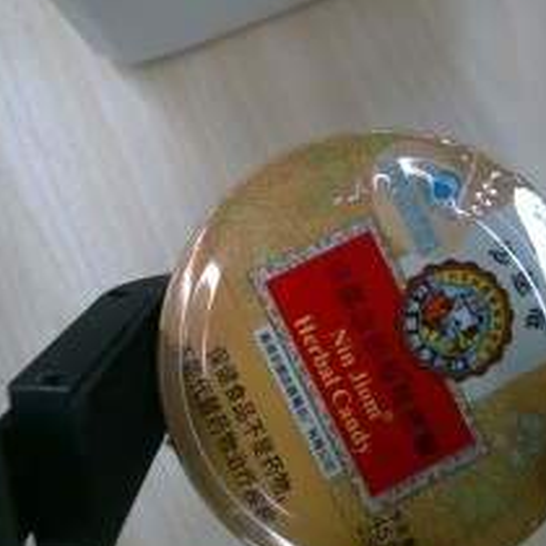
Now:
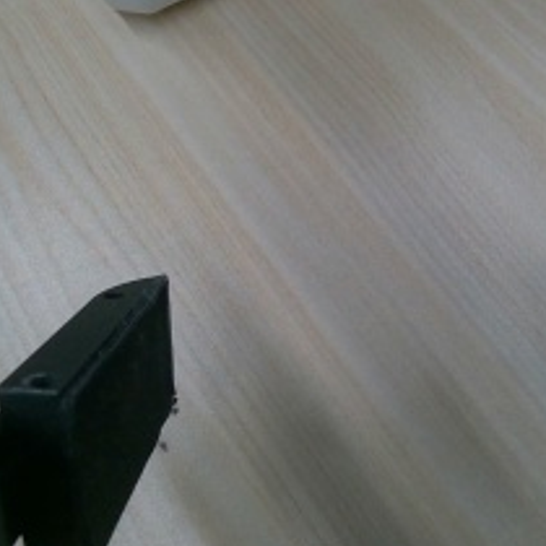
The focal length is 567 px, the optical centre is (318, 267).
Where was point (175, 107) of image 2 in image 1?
[134, 149]
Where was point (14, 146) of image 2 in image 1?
out of view
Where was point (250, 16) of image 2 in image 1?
[213, 78]
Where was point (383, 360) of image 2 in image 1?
hidden
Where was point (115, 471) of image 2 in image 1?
on the gripper
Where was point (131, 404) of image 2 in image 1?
on the gripper
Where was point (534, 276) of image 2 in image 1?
hidden
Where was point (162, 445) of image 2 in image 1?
hidden
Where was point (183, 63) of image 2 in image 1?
[148, 110]
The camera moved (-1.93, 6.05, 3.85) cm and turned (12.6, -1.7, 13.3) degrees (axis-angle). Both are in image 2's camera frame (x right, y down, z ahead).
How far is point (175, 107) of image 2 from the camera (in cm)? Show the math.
Match in image 1: (134, 149)
Lens distortion: small
Corrected for the turn = (134, 149) rotated by (-12.6, 1.7, -13.3) degrees = (147, 317)
Parallax in y = 317 − 107 = 210 px
Pixels from centre = 317 − 267 = 50 px
Depth = (focal length × move down − pixels from centre × move ahead) ÷ parallax = (567 × 6.05 − 50 × 3.85) ÷ 210 = (3430.35 − 192.5) ÷ 210 = 3237.85 ÷ 210 = 15.4 cm
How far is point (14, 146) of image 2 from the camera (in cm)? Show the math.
Match in image 1: out of view, so can't triangulate
Depth by eye ≈ 15.1 cm
